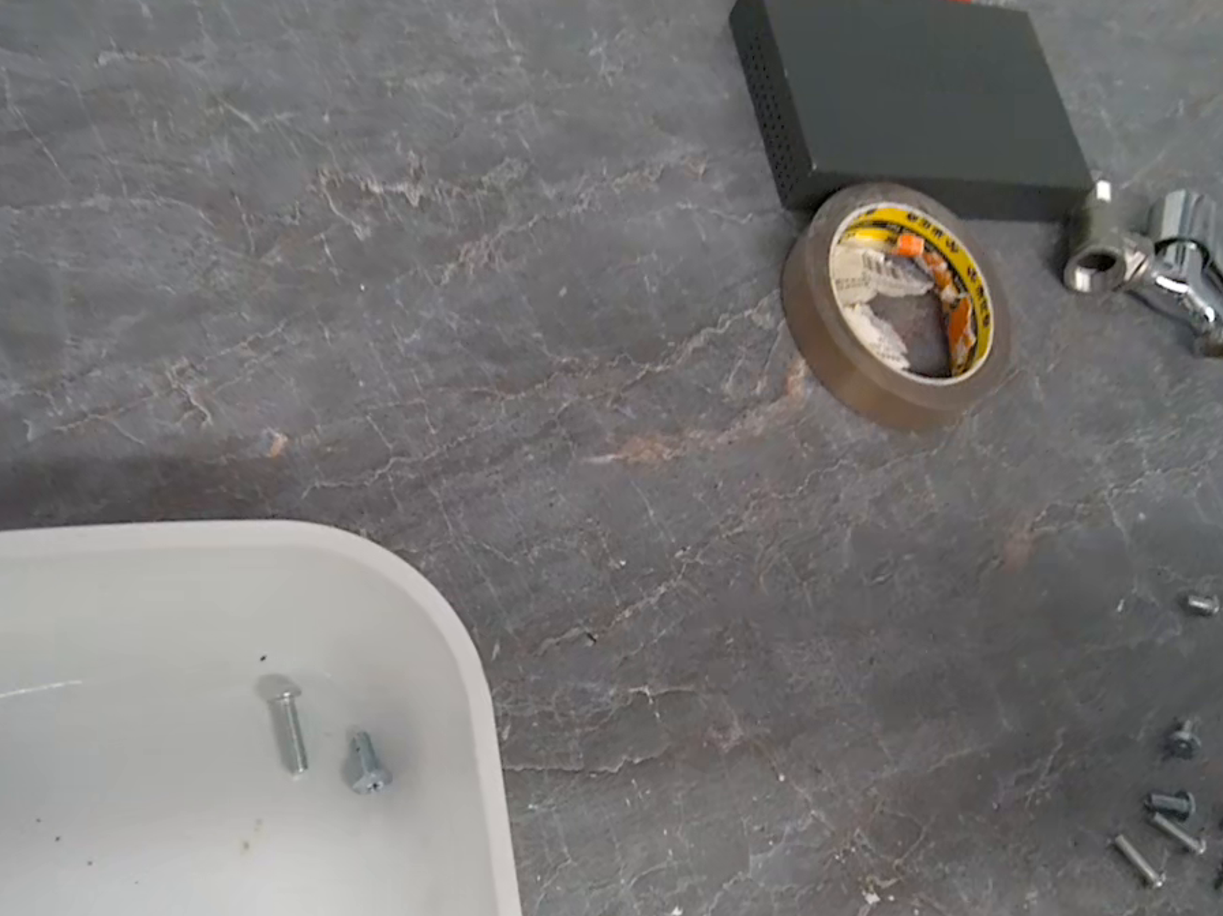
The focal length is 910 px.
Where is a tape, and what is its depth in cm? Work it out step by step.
Position in the image: (882, 251)
Edges: (834, 195), (948, 421)
Size in the image = sqrt((948 - 834)^2 + (421 - 195)^2) = 253 px
True size ≈ 9.9 cm
Distance from the camera = focal length * true size / size in the image = 910 * 9.9 / 253 = 35.6 cm
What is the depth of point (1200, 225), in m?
0.446
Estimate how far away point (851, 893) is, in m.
0.305
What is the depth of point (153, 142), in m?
0.308
